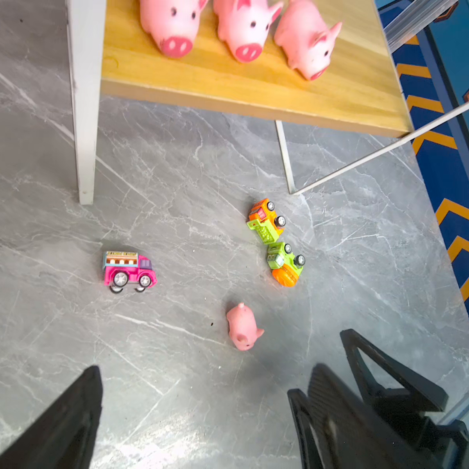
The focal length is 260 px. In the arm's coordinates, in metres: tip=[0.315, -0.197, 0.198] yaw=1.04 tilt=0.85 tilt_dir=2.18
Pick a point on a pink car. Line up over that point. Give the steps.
Pink car: at (127, 267)
Where the gripper would land: (123, 338)
Offset right in the image ≈ -0.005 m
Offset up in the image ≈ 0.060 m
Image right, in the arm's axes = (cos(yaw), sin(yaw)) = (cos(1.04), sin(1.04)) = (0.506, 0.862)
Image up, in the arm's axes = (-sin(yaw), cos(yaw)) = (-0.862, 0.506)
Move = offset right × image right + offset up × image up = -0.005 × (0.506, 0.862) + 0.060 × (-0.862, 0.506) = (-0.054, 0.026) m
Target = tip + move = (0.315, -0.197) + (-0.054, 0.026) = (0.261, -0.171) m
Distance to move = √((-0.054)² + 0.026²) = 0.060 m
Lined up before the move (within 0.02 m)? 0.060 ≥ 0.02, so no
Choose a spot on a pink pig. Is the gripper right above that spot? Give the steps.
Pink pig: at (305, 38)
Where the gripper would land: (123, 338)
Offset right in the image ≈ 0.072 m
Offset up in the image ≈ 0.184 m
Image right, in the arm's axes = (cos(yaw), sin(yaw)) = (cos(1.04), sin(1.04)) = (0.506, 0.862)
Image up, in the arm's axes = (-sin(yaw), cos(yaw)) = (-0.862, 0.506)
Move = offset right × image right + offset up × image up = 0.072 × (0.506, 0.862) + 0.184 × (-0.862, 0.506) = (-0.122, 0.155) m
Target = tip + move = (0.315, -0.197) + (-0.122, 0.155) = (0.193, -0.042) m
Distance to move = √((-0.122)² + 0.155²) = 0.197 m
Lined up (within 0.02 m)? 0.197 ≥ 0.02, so no
